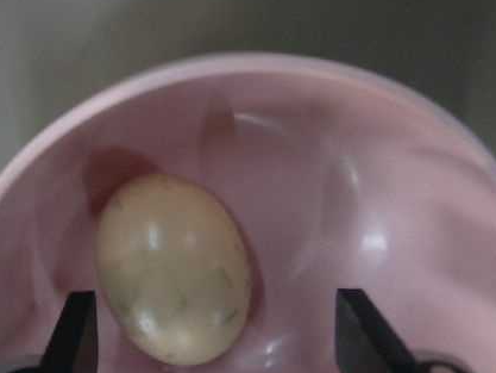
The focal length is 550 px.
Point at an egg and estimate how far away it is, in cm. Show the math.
Pixel: (171, 256)
Endpoints: (146, 174), (200, 362)
Apparent span = √((200 - 146)² + (362 - 174)²) = 196 px
Actual span ≈ 5.4 cm
Distance = focal length · actual span / apparent span = 550 · 5.4 / 196 = 15.2 cm
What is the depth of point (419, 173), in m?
0.135
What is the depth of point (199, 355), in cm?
15.1
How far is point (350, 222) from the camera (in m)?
0.165
